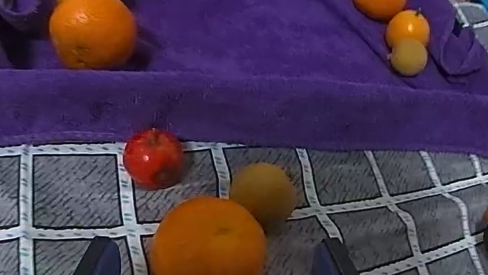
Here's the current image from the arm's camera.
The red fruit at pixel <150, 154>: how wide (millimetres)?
24 millimetres
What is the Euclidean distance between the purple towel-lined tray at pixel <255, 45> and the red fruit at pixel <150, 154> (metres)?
0.110 metres
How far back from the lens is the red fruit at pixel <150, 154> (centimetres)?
15.9 centimetres
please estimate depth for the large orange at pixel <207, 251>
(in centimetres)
12.9 centimetres
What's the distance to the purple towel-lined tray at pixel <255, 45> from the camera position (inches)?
9.3 inches
